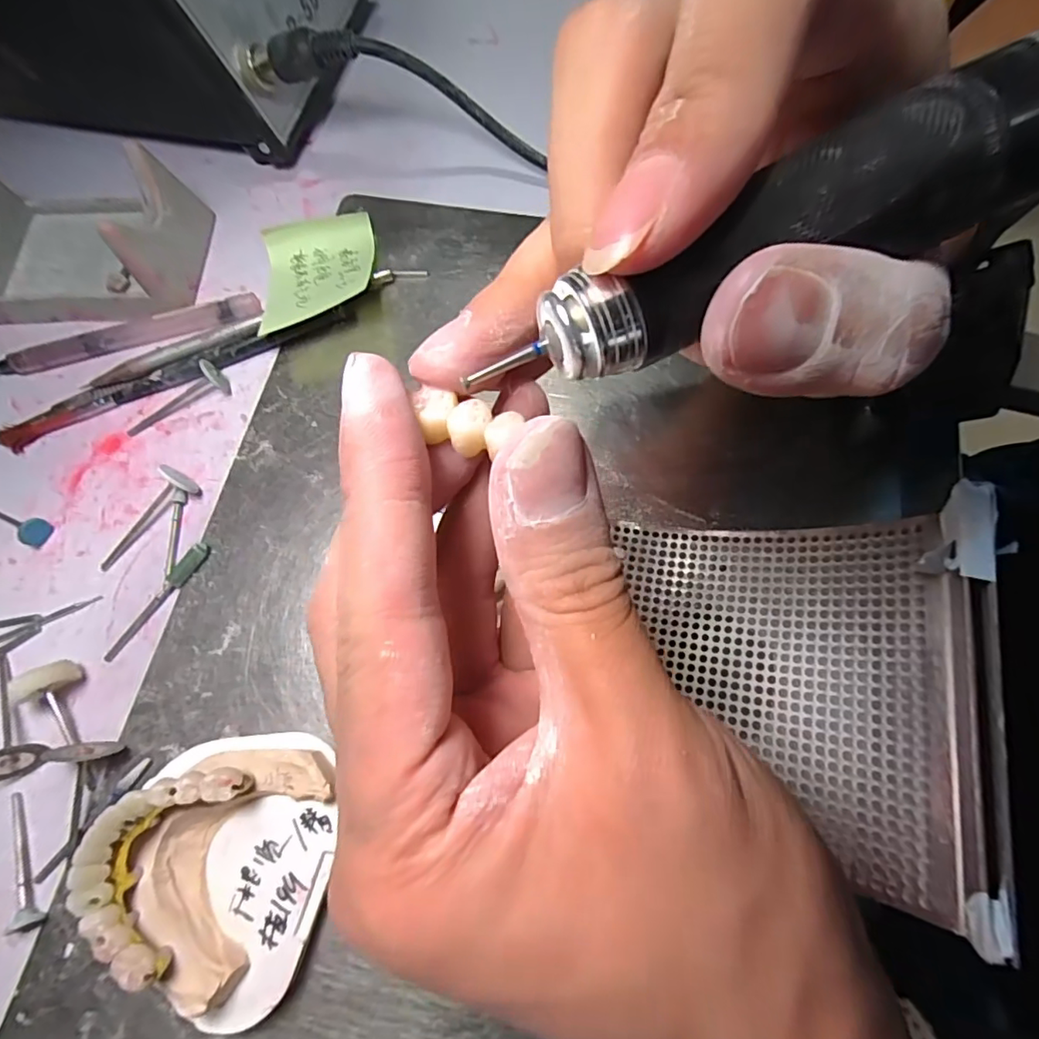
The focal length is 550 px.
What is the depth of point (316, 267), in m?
0.238
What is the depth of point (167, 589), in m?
0.207
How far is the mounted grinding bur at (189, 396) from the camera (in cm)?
23.6
